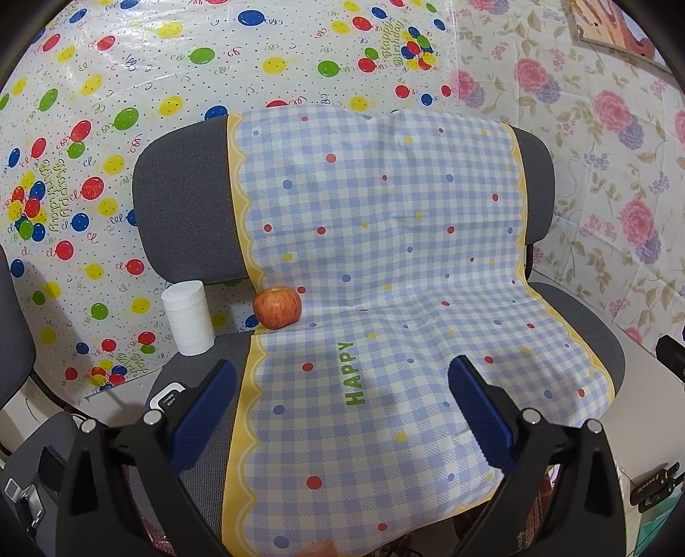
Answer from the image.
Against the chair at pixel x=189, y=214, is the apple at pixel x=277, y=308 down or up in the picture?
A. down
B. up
A
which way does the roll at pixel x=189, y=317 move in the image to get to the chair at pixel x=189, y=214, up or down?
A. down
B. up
B
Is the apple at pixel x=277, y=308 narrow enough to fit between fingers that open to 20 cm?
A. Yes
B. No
A
